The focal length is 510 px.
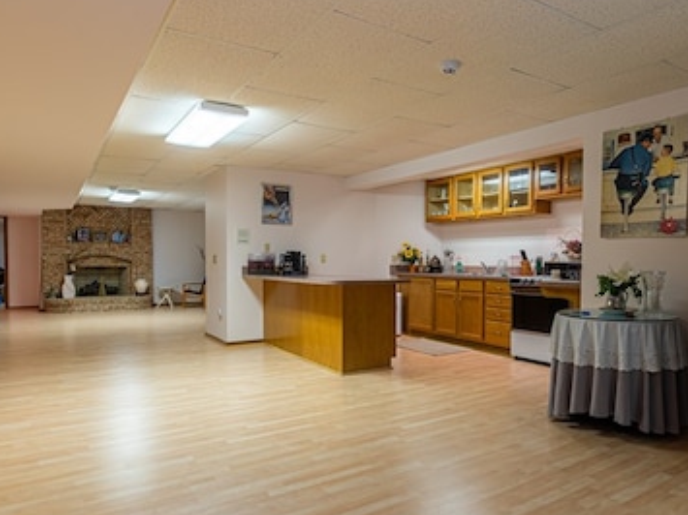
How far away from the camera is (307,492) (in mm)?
2498

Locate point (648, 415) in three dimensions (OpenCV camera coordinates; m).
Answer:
(1.94, 1.00, 3.04)

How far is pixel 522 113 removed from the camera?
435 cm

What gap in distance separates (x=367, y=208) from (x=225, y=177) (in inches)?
83.2

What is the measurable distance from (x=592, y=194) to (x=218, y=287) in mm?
5043

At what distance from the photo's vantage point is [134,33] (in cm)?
259

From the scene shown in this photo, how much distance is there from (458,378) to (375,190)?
12.4ft

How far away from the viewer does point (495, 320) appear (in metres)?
5.91

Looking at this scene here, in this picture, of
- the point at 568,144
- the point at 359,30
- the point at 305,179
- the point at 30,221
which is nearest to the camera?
the point at 359,30

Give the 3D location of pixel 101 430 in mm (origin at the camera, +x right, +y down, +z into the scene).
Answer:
(-1587, 1165, 3547)

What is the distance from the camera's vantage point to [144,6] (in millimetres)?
2328

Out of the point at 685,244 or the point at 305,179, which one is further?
the point at 305,179

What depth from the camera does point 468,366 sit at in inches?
208

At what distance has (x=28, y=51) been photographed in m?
2.80

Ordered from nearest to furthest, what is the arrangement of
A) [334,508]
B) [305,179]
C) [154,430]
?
[334,508]
[154,430]
[305,179]

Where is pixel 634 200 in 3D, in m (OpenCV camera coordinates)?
(2.32, -0.45, 3.87)

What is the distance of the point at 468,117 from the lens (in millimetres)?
4532

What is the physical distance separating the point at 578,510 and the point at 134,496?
210 centimetres

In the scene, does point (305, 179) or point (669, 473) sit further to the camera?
point (305, 179)

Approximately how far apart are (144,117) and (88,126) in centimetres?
54

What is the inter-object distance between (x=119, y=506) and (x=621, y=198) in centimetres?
397

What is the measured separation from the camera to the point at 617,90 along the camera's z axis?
3681 mm

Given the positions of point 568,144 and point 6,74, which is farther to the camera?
point 568,144
